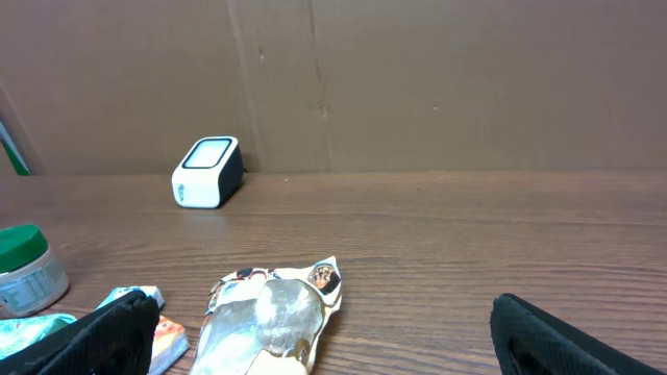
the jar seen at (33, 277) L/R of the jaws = Left.
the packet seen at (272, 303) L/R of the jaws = Left.
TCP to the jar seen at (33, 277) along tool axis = 21.8cm.
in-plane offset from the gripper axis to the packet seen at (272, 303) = Left: 5.3cm / down: 15.0cm.
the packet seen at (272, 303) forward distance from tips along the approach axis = 15.9cm.
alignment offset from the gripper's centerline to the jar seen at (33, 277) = Left: 32.6cm / down: 17.2cm.
